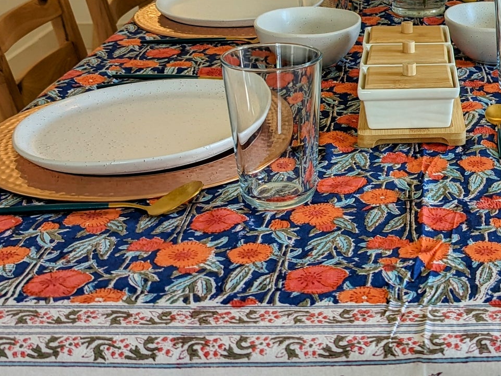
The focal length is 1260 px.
* **gripper opening for the clear water glass at (274, 121):** 0.08 m
* **the clear water glass at (274, 121) end-to-end length:** 0.16 m
* **breadth of the wooden condiment caddy at (408, 86):** 0.13 m
* **the wooden condiment caddy at (408, 86) range from camera:** 1.32 m
* **the clear water glass at (274, 121) to the gold spoon at (103, 204) straight line:** 0.18 m
